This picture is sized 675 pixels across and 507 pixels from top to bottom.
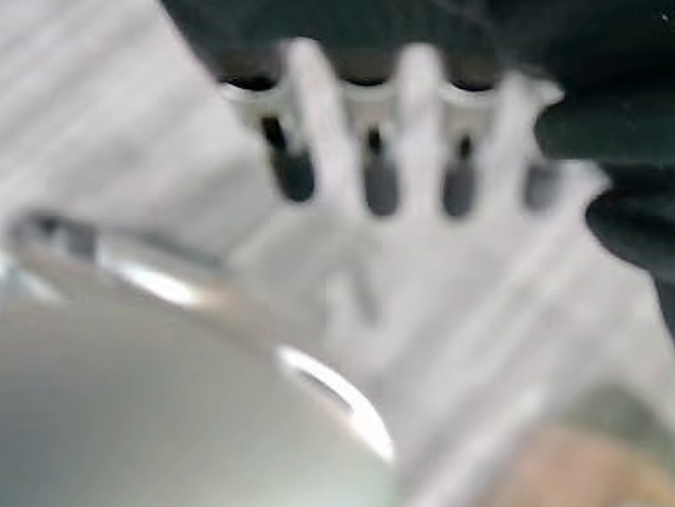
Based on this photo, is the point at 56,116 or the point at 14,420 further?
the point at 56,116

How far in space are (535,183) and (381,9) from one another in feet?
0.255

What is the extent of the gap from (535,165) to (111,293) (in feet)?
0.361

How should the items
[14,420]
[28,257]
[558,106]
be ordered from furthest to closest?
[28,257]
[14,420]
[558,106]

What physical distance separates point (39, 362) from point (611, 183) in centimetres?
11.0

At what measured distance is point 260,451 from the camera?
0.109m

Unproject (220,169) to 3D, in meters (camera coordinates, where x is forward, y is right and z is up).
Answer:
(0.586, -0.120, 0.085)

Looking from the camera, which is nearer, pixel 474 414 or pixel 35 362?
pixel 35 362

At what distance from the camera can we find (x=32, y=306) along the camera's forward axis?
0.124 m

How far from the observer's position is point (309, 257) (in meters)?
0.591

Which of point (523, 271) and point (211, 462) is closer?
point (211, 462)

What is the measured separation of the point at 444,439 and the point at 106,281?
50.6cm

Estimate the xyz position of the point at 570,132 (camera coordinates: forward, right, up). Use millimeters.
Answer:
(70, 31, 16)

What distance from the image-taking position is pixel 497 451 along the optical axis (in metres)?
0.602

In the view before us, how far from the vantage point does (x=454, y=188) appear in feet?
0.525

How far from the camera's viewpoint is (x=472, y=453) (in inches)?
23.45

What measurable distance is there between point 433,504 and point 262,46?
596 millimetres

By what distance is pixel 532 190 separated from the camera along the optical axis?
0.496 feet

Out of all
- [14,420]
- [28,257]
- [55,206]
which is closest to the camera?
[14,420]

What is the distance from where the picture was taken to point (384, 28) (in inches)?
3.52

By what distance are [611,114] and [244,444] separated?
90 mm

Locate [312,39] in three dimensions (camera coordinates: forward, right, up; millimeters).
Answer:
(95, -4, 35)

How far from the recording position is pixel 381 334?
59.4cm
